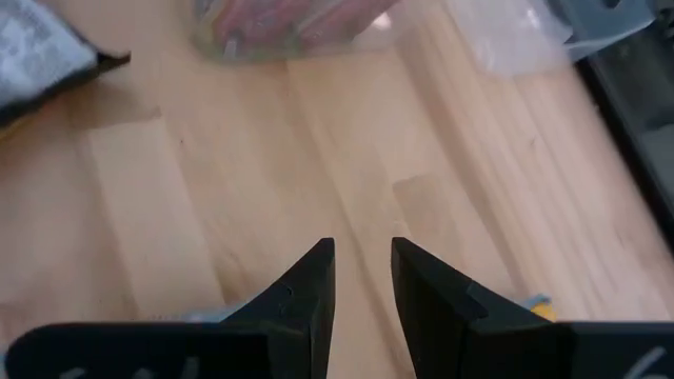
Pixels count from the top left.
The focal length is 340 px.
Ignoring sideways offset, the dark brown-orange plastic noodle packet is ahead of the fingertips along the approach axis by 8 cm.
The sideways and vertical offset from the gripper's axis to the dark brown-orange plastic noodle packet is 15 cm to the left and 6 cm up.
